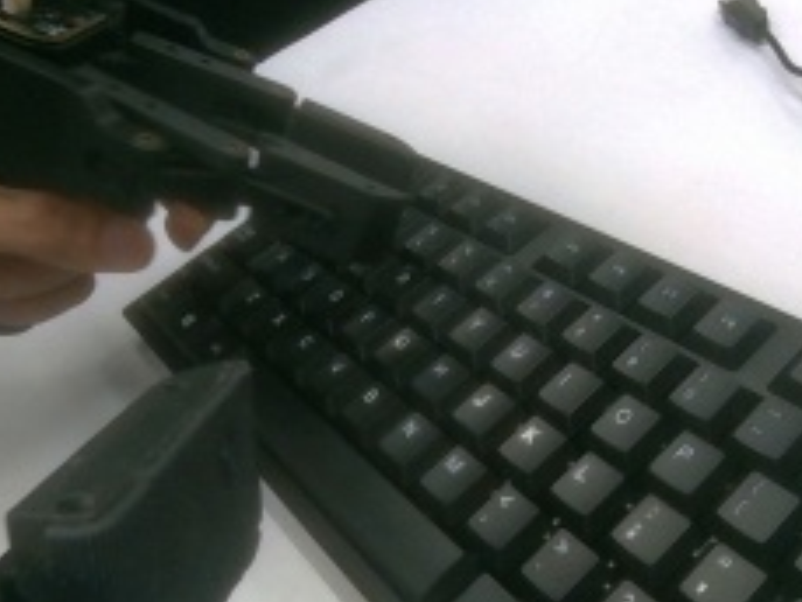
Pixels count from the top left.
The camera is 0.175 m above the tabletop.
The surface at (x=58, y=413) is 0.000 m above the tabletop.
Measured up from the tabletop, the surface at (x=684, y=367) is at 0.020 m.
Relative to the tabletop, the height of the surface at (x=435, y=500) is 0.020 m.
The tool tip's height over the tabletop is 0.090 m.
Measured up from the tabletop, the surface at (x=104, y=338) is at 0.000 m.
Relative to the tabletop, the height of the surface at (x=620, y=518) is 0.018 m.
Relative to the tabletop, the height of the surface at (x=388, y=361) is 0.021 m.
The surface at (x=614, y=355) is 0.019 m above the tabletop.
